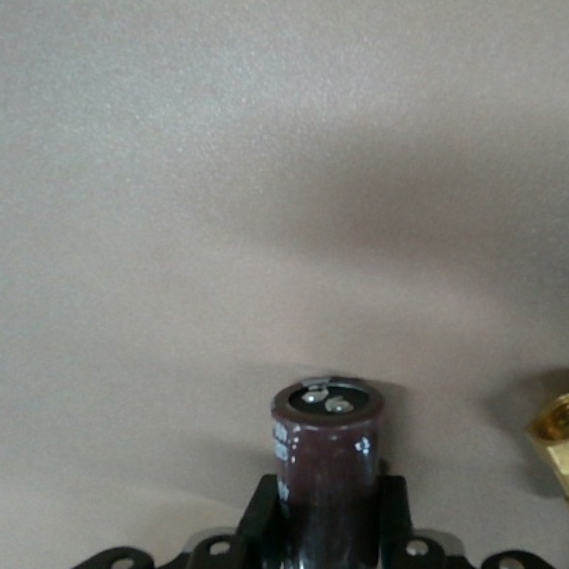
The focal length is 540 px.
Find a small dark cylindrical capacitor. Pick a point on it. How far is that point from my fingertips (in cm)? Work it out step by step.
Where the fingertips would meet: at (330, 525), depth ≈ 16.4 cm
Small dark cylindrical capacitor: at (327, 419), depth ≈ 13.1 cm
Forward = object depth - fingertip depth = 13.1 - 16.4 = -3.3 cm
Right of the fingertips ≈ 0.1 cm
Down from the fingertips ≈ -3.9 cm
Distance = √(forward² + right² + down²) = √((-3.3)² + 0.1² + (-3.9)²) = 5.1 cm
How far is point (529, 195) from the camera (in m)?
0.137
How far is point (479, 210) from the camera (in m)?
0.139
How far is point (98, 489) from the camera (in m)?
0.172
